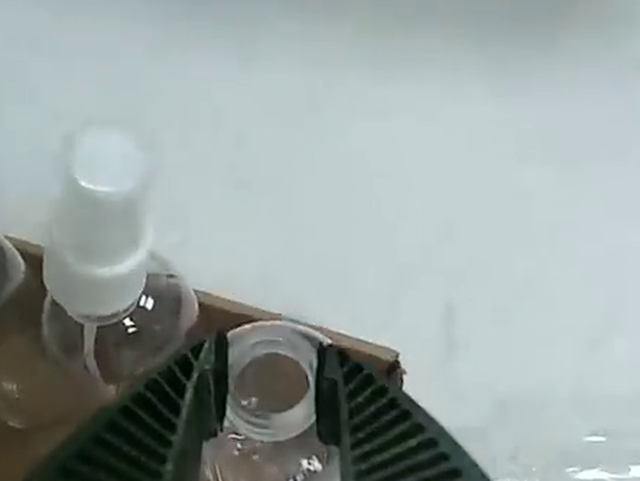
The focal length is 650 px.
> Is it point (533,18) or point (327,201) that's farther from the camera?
Point (533,18)
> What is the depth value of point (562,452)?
23.3 centimeters
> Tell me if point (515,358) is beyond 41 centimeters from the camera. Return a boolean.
False
